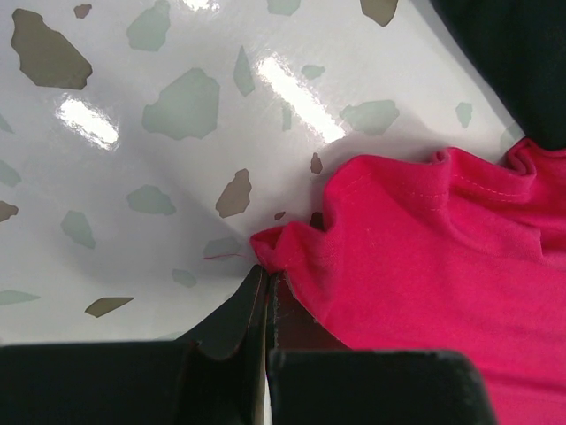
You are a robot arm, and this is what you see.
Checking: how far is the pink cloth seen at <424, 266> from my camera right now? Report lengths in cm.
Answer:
16.8
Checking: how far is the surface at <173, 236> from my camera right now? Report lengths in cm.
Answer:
13.4
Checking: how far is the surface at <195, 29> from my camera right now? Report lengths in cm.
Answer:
10.7
